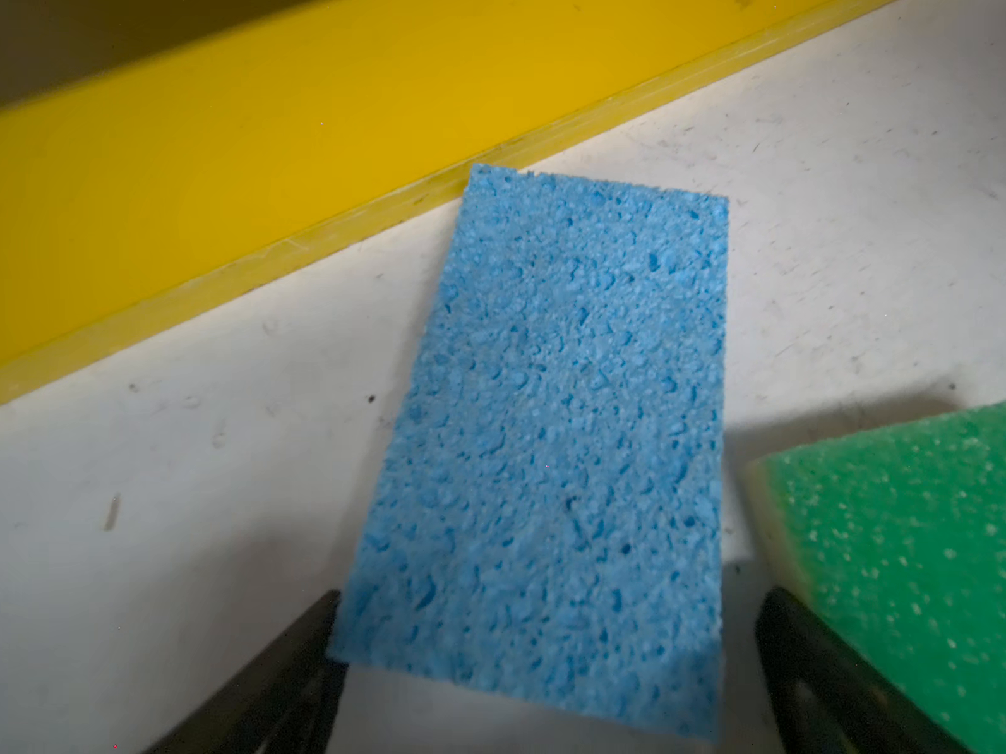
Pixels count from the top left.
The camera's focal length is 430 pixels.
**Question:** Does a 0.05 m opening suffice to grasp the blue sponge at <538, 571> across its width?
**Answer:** no

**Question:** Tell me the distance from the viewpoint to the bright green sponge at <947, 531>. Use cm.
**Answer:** approximately 8.5 cm

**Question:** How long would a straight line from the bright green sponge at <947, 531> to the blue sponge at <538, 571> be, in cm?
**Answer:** approximately 8.2 cm

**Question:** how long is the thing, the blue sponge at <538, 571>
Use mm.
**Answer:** approximately 118 mm

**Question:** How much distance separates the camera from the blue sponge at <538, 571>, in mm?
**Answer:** approximately 88 mm

